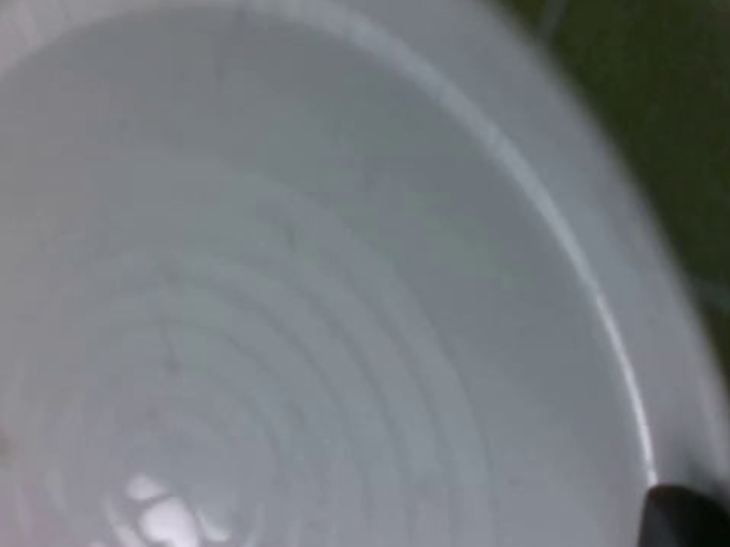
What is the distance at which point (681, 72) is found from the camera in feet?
0.411

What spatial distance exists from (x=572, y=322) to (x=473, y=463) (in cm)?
2.7

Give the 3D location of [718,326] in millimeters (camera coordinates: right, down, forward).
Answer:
(47, 7, 125)

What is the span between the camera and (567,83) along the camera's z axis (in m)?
0.132

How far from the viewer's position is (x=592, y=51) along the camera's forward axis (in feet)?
0.428

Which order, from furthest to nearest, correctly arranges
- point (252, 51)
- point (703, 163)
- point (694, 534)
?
point (252, 51), point (703, 163), point (694, 534)

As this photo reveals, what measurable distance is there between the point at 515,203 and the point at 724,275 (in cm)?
3.0

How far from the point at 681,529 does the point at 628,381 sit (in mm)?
31

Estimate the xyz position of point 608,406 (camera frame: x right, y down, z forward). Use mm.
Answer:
(34, 19, 131)

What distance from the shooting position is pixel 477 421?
0.463 feet

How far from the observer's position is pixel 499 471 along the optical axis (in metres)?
0.140

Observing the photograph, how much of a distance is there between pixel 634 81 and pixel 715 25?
0.039 ft

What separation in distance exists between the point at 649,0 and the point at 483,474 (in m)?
0.072

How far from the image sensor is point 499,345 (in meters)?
0.138

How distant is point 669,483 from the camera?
12.6cm

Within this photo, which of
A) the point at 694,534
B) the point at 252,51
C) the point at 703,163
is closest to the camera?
the point at 694,534

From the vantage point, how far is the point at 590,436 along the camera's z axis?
0.435 feet

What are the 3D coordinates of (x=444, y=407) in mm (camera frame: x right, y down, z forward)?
(12, 21, 143)

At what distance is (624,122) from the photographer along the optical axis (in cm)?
12.9

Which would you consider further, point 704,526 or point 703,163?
point 703,163

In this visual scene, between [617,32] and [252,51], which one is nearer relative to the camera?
[617,32]

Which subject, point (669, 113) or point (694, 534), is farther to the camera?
point (669, 113)
